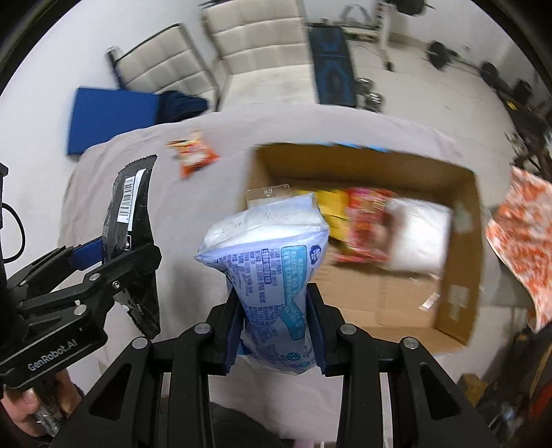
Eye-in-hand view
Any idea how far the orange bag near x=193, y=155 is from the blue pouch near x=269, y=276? about 0.368 m
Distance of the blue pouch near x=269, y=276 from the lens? about 0.084 m
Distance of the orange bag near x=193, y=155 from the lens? about 0.371 m
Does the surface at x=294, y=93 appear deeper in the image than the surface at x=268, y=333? yes
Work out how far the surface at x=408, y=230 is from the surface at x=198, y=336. about 0.282 m
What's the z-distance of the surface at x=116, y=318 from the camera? about 0.399 m
